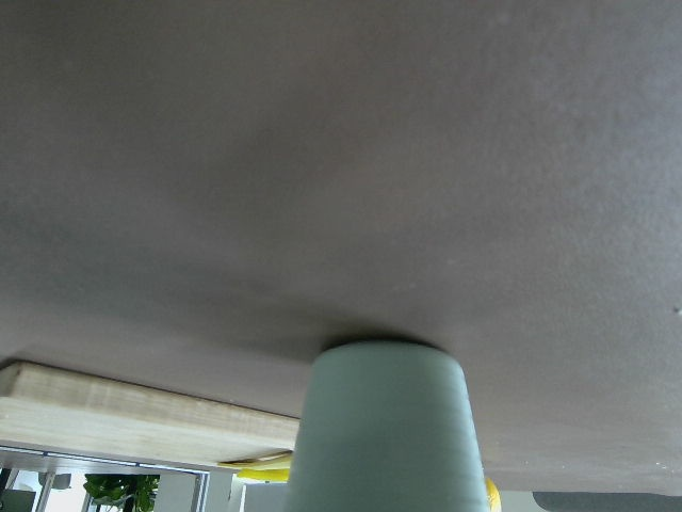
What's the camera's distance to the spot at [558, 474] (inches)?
22.1 inches from the camera.

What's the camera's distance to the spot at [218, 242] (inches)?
4.6 inches from the camera.

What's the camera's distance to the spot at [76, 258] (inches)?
5.1 inches from the camera.

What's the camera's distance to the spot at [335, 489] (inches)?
5.6 inches from the camera.

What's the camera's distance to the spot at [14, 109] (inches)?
3.2 inches from the camera.

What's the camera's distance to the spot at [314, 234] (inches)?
4.4 inches from the camera.

